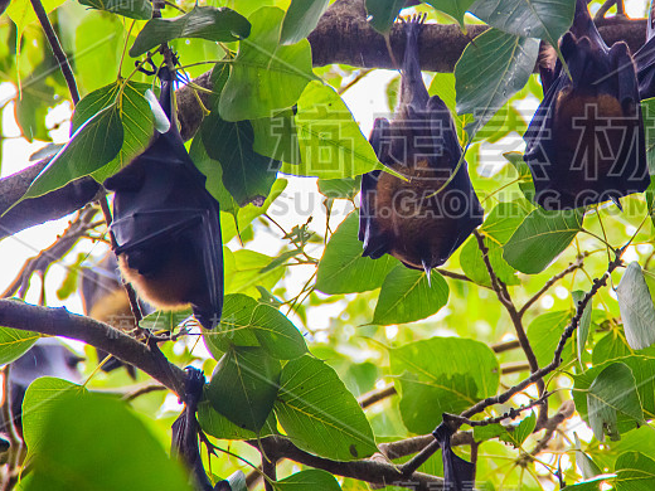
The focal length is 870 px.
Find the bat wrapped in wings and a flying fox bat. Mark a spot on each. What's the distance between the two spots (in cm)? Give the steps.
Bat wrapped in wings: at (169, 227), depth ≈ 89.6 cm
Flying fox bat: at (427, 174), depth ≈ 96.4 cm
Offset across the image ≈ 26.8 cm
Depth offset = 96.4 - 89.6 = 6.8 cm
Straight-line distance = sqrt(offset across the image^2 + depth offset^2) = sqrt(26.8^2 + 6.8^2) = 27.6 cm
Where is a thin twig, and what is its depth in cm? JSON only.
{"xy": [54, 44], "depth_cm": 88.6}
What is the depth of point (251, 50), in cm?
80.2
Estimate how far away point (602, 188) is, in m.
0.877
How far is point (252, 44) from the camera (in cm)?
79.8
